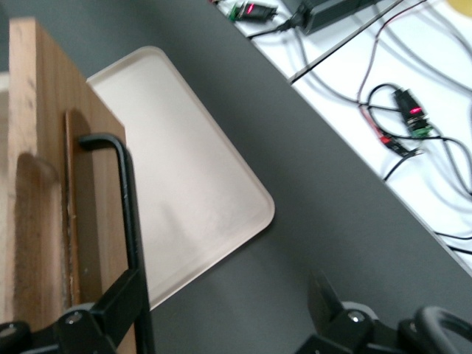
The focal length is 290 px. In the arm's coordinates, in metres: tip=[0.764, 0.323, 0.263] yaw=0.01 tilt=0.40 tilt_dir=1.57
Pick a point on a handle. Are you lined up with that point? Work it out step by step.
Handle: at (127, 214)
Spot straight below the gripper: (234, 263)
Offset right in the image ≈ -0.054 m
Offset up in the image ≈ 0.035 m
Image right, in the arm's axes = (cos(yaw), sin(yaw)) = (cos(0.01), sin(0.01)) = (1.000, 0.010)
Image up, in the arm's axes = (-sin(yaw), cos(yaw)) = (-0.010, 1.000)
Move = offset right × image right + offset up × image up = -0.054 × (1.000, 0.010) + 0.035 × (-0.010, 1.000) = (-0.054, 0.034) m
Goal = tip + move = (0.764, 0.323) + (-0.054, 0.034) = (0.710, 0.357) m
Length of the move = √((-0.054)² + 0.034²) = 0.064 m
Lined up (within 0.02 m)? 0.064 ≥ 0.02, so no
